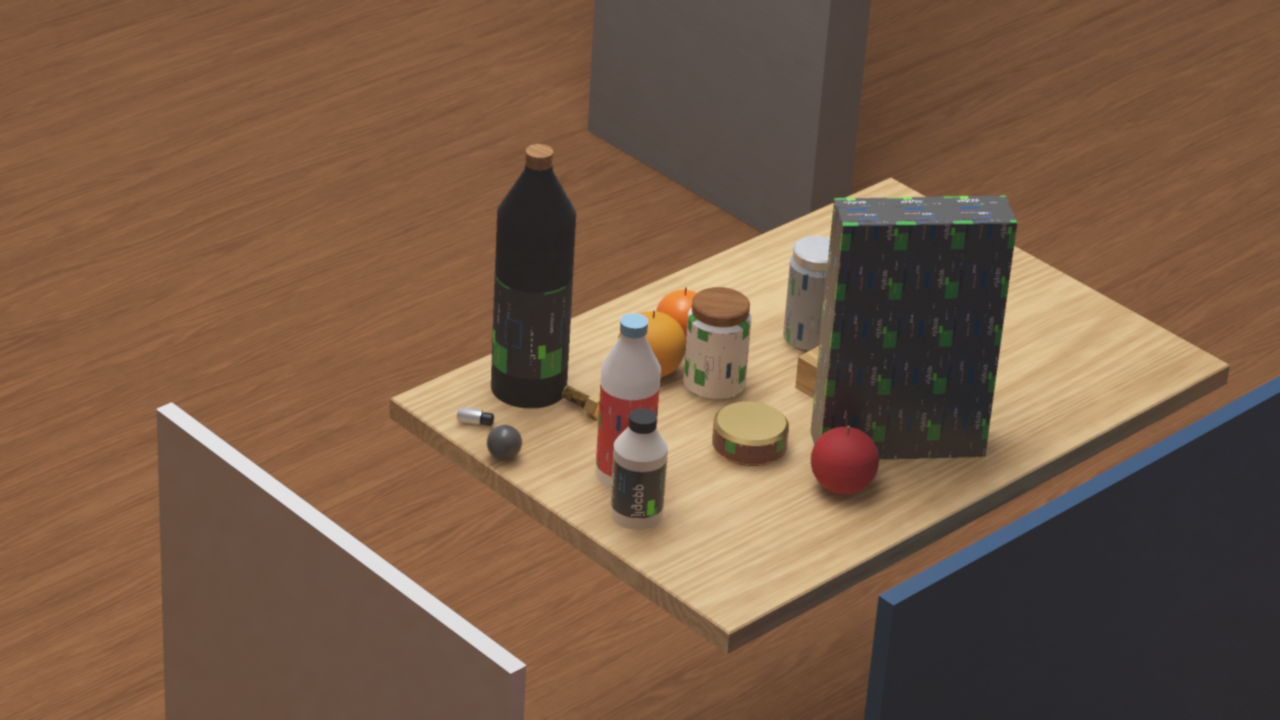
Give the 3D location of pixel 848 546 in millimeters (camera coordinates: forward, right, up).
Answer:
(3575, 225, -201)

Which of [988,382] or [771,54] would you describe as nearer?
[988,382]

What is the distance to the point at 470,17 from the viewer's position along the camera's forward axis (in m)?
6.01

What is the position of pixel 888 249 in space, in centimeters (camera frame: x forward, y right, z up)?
(356.2, 26.7, 11.9)

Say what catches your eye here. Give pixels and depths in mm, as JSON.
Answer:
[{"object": "bolt", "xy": [583, 401], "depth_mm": 3753}, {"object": "box", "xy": [914, 322], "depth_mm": 3619}]

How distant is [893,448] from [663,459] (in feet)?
1.01

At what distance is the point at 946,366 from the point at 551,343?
0.44 m

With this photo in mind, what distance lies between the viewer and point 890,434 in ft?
12.13

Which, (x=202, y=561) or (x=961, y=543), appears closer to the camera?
(x=202, y=561)

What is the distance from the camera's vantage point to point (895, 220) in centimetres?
355.3

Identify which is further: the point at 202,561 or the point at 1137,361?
the point at 1137,361

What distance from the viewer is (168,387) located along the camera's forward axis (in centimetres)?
495.1

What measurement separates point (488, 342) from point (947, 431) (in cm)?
151.6

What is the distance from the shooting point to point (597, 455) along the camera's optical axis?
11.947 feet

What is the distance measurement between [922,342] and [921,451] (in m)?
0.15

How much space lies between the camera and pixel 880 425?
3689 mm

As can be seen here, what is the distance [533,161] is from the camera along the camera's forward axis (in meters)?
3.62

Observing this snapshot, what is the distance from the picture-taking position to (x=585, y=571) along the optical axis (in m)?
4.62
